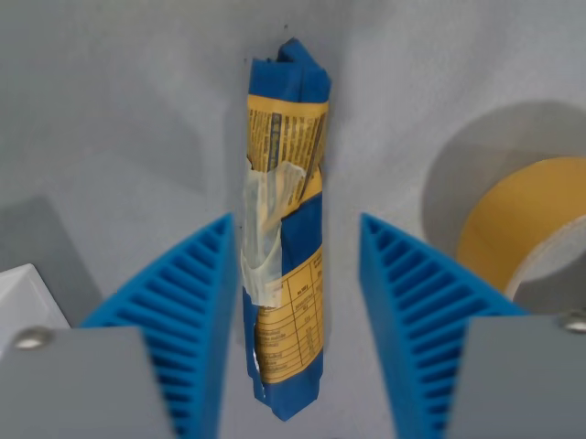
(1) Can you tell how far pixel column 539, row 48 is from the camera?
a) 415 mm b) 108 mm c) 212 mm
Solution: c
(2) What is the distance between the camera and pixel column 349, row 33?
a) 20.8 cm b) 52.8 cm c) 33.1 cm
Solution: a
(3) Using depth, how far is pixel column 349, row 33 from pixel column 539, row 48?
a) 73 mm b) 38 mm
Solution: a
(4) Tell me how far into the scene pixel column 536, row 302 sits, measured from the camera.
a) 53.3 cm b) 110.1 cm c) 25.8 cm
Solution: c
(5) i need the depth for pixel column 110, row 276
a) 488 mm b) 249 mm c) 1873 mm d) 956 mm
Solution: b
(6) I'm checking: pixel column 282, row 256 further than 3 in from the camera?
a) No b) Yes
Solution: b
